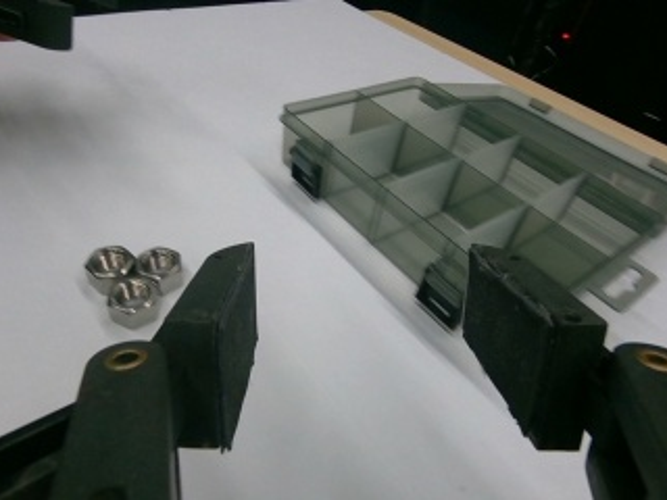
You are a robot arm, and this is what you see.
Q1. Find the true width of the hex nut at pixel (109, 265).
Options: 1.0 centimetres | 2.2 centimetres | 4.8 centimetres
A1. 2.2 centimetres

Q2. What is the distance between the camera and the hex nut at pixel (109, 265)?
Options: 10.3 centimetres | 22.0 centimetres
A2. 22.0 centimetres

